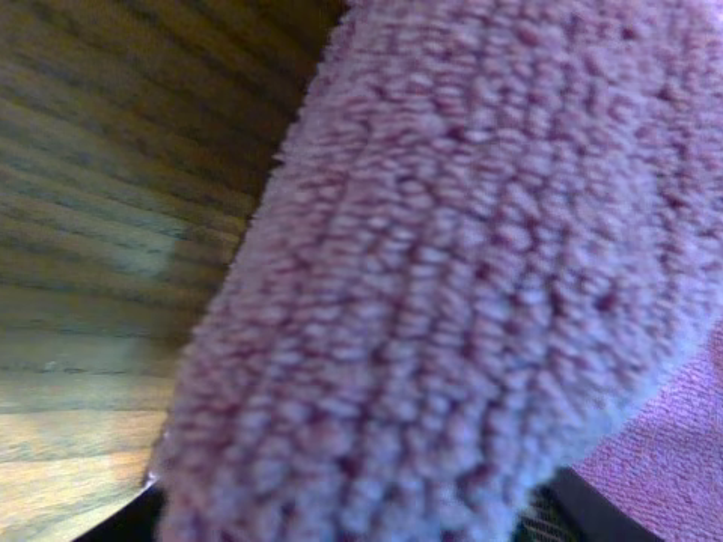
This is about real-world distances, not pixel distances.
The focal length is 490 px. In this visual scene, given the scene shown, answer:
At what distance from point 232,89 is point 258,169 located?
14 millimetres

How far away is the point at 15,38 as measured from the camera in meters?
0.048

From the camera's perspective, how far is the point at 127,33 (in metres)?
0.053

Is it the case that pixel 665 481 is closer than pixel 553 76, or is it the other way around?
pixel 553 76

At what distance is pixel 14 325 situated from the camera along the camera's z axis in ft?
0.224

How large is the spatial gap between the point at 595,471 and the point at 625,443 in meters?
0.014

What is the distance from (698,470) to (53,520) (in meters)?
0.171

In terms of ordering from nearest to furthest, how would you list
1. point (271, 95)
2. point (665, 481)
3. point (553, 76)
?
point (553, 76) → point (271, 95) → point (665, 481)

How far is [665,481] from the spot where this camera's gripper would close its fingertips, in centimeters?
10.4

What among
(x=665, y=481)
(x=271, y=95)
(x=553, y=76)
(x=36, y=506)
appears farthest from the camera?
(x=665, y=481)

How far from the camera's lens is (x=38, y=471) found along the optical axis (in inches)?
3.60

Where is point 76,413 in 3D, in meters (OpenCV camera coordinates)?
(-0.051, 0.025, 0.088)

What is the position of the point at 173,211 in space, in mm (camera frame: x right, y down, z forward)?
(-28, -9, 72)

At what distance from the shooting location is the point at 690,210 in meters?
0.050

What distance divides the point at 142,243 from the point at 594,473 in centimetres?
13.8

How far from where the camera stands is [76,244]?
6.6 cm

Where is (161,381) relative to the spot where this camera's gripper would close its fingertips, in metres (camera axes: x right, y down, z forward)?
(-0.040, -0.012, 0.002)

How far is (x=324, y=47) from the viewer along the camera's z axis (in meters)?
0.070

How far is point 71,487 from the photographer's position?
3.98 inches

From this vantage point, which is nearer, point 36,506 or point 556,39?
point 556,39

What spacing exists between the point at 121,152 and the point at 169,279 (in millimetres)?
25

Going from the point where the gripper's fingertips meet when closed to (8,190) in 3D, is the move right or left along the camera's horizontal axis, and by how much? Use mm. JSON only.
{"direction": "left", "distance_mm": 41}

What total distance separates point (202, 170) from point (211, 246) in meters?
0.015

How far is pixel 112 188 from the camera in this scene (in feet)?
0.210

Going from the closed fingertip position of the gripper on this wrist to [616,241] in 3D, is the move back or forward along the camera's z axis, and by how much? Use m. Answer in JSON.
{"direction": "back", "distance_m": 0.048}

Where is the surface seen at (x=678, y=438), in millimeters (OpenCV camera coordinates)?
(97, 51, 146)
